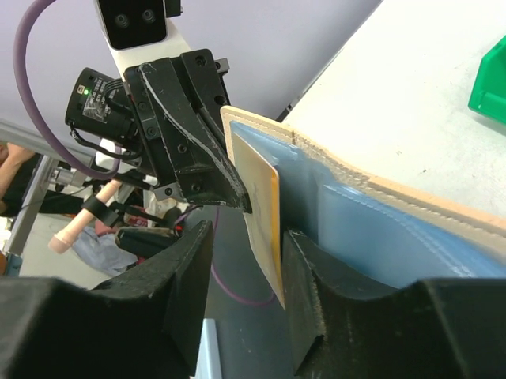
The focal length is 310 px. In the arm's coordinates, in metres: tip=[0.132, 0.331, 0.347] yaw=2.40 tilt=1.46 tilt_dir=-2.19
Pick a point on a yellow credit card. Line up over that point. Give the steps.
Yellow credit card: pixel (258, 175)
Going straight down, the gripper lands at: (259, 232)
Error right in the image ≈ 0.021 m
Error up in the image ≈ 0.015 m
Image right, in the arm's axes = (cos(yaw), sin(yaw)) = (cos(2.40), sin(2.40)) = (-0.737, 0.675)
Image up, in the arm's axes = (-sin(yaw), cos(yaw)) = (-0.675, -0.737)
Move = error right · image right + error up · image up = 0.021 · (-0.737, 0.675) + 0.015 · (-0.675, -0.737) = (-0.026, 0.003) m
New position = tip + move = (0.132, 0.331) + (-0.026, 0.003) = (0.106, 0.334) m
Distance to move = √((-0.026)² + 0.003²) = 0.026 m
Lined up before moving (within 0.02 m)? 0.026 ≥ 0.02, so no
